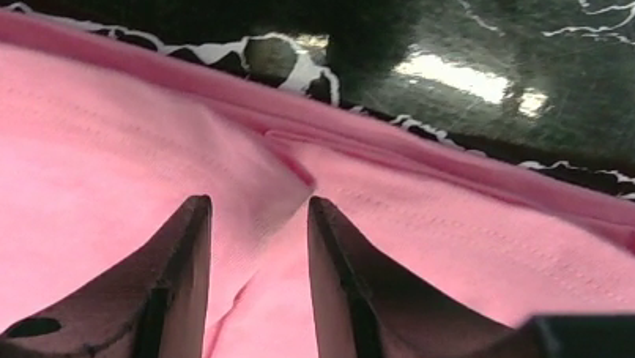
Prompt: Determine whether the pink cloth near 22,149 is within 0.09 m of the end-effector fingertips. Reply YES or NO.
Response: YES

